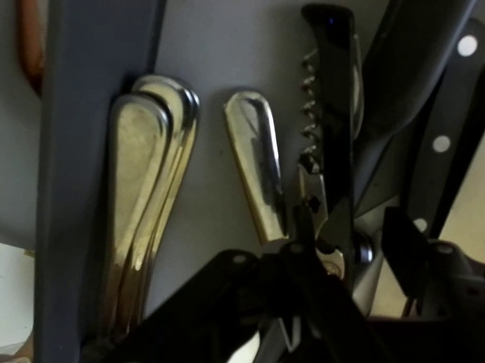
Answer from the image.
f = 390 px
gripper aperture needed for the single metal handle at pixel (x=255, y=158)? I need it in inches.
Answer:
Best guess: 0.7 in.
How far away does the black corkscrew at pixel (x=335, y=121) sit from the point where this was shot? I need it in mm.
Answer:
Approximately 153 mm.
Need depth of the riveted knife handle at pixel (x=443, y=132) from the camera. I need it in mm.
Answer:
Approximately 161 mm.
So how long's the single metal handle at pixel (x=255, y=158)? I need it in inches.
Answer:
I'd put the single metal handle at pixel (x=255, y=158) at 2.8 in.
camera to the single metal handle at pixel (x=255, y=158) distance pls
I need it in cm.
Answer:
I'd say 16.9 cm.
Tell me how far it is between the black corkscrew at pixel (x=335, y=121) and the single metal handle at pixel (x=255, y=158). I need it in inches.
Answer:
About 1.5 in.
